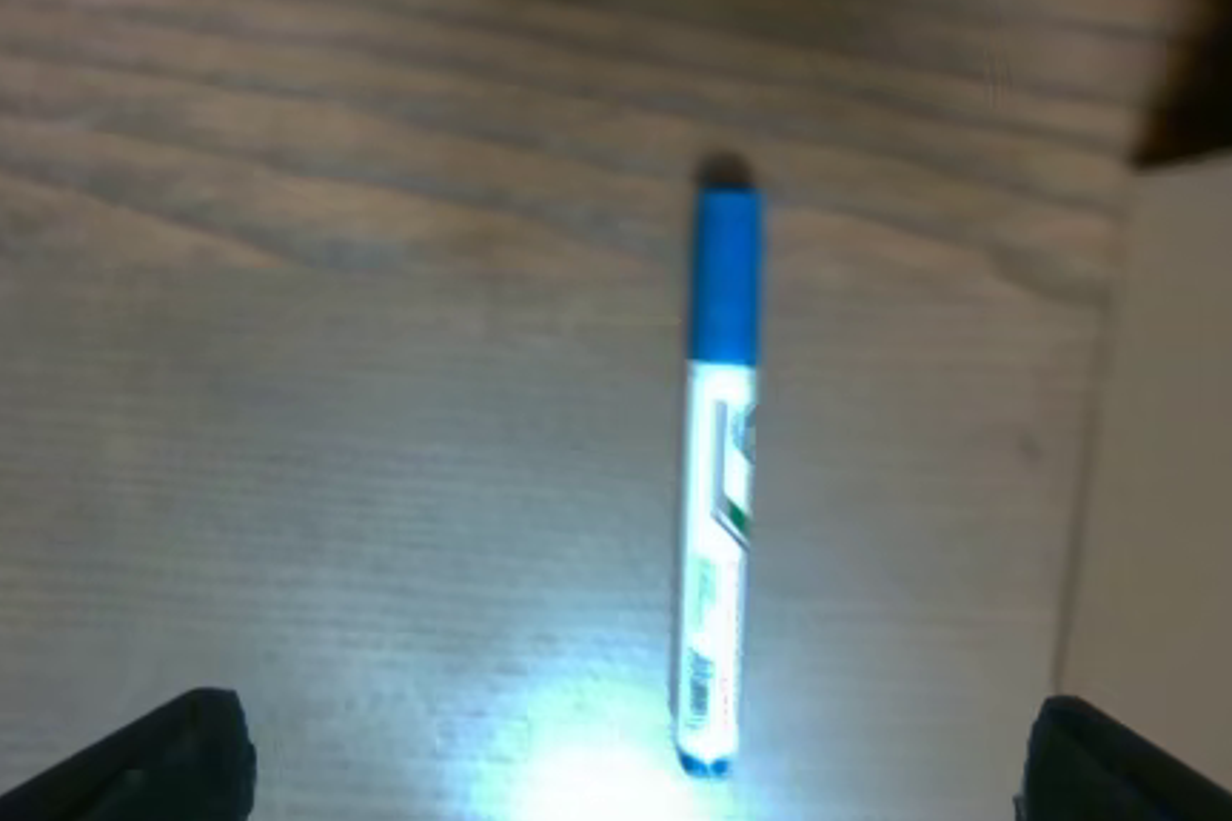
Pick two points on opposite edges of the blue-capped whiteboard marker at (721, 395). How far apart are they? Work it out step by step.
True span ≈ 14.5 cm
Edges: (705, 774), (731, 162)
Apparent span = sqrt((731 - 705)^2 + (774 - 162)^2) = 613 px
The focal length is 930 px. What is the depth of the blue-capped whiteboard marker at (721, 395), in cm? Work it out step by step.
Distance = focal length * true span / apparent span = 930 * 14.5 / 613 = 22.0 cm
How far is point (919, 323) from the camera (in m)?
0.223
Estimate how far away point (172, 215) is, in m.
0.210
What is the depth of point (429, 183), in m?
0.212
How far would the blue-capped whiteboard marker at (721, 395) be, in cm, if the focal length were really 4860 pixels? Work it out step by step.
Distance = focal length * true span / apparent span = 4860 * 14.5 / 613 = 115.0 cm
